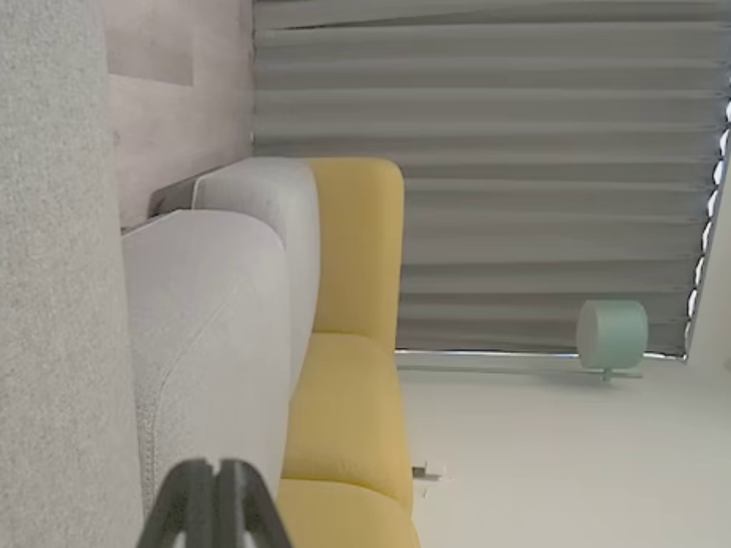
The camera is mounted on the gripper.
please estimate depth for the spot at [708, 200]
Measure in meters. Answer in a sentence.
From the lens, the spot at [708, 200] is about 3.74 metres away.
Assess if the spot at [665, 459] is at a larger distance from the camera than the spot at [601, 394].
No
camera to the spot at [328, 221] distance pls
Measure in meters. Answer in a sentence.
The estimated depth of the spot at [328, 221] from the camera is 2.84 metres.
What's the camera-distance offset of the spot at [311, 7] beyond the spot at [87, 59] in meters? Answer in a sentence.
The difference in camera distance, the spot at [311, 7] minus the spot at [87, 59], is 3.21 metres.
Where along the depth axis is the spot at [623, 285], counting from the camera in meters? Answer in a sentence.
From the viewpoint of this photo, the spot at [623, 285] is 3.80 metres away.
